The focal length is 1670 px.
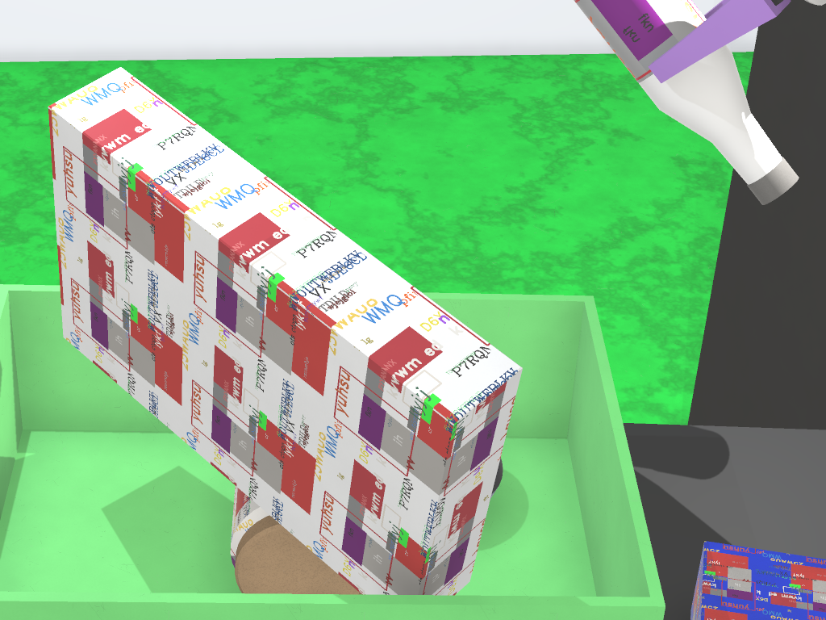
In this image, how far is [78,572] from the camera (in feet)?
3.48

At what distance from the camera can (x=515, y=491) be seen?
114.8 cm

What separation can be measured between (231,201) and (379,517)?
185 millimetres

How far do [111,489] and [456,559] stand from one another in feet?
1.00

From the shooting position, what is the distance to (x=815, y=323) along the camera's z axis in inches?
76.33

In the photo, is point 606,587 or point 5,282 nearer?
point 606,587

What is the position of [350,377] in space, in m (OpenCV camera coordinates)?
(-0.031, 0.034, 0.843)

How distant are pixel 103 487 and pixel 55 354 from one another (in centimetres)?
9.7

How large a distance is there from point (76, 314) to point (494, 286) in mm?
1743

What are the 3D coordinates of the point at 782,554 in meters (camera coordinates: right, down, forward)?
(0.226, 0.149, 1.023)

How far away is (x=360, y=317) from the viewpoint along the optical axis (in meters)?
0.84

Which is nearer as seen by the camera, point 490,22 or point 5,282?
point 5,282

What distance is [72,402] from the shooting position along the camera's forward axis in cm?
116.6

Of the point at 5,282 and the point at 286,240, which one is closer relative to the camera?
the point at 286,240

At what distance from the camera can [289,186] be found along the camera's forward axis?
2.97 metres

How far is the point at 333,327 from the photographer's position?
32.71 inches

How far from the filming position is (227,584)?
105.9 cm
